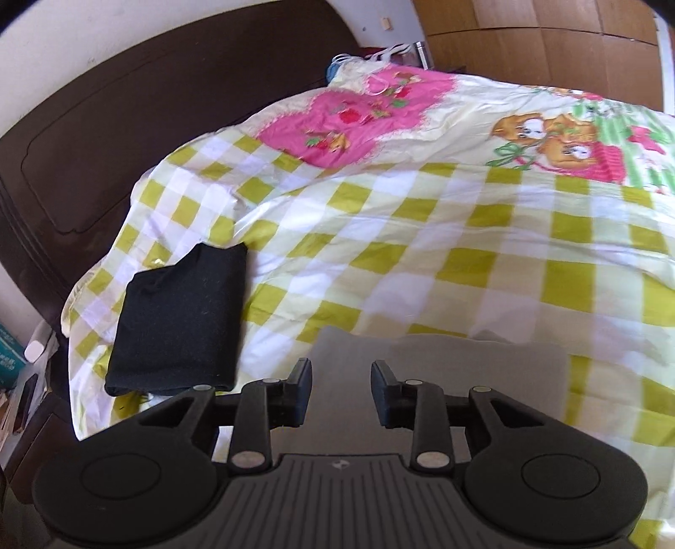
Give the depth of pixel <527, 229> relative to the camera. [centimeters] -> 32.3 cm
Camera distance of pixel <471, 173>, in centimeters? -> 44.3 cm
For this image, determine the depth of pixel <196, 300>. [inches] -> 15.2 in
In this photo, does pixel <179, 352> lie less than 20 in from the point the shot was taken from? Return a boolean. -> True
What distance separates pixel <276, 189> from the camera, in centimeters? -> 58.9 cm
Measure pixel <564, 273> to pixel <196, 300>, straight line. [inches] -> 17.0 in
